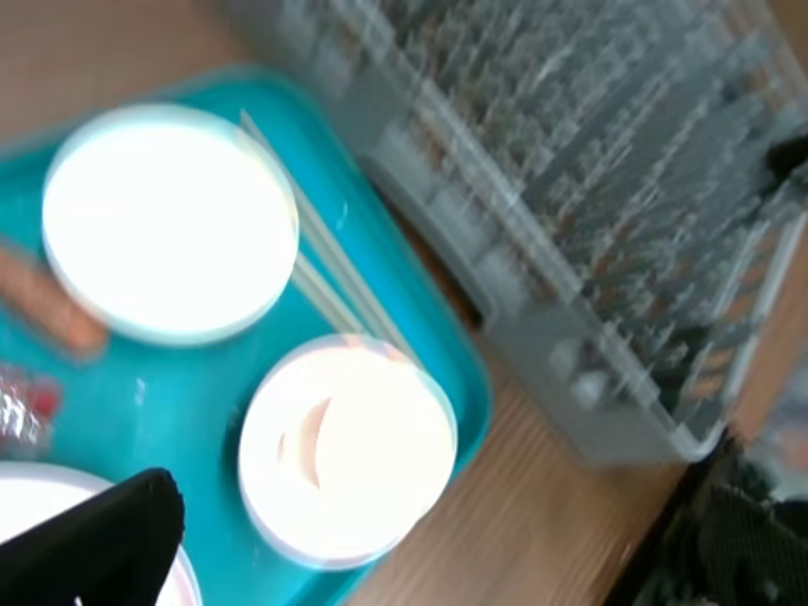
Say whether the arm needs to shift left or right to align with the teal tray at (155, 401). Left!
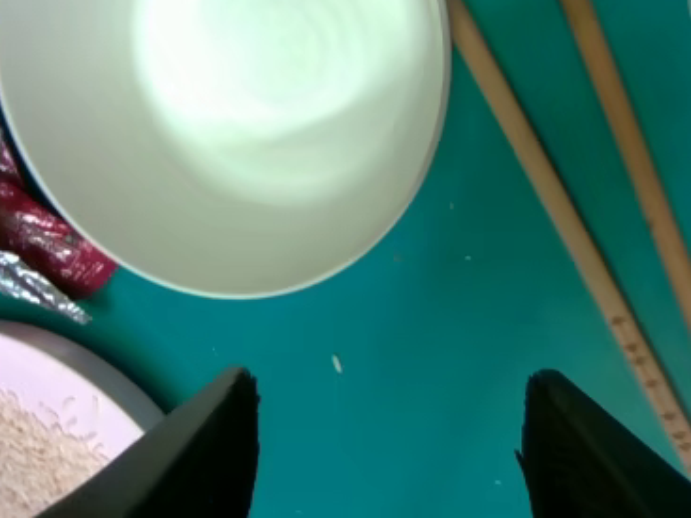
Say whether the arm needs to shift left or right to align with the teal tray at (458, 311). Right!
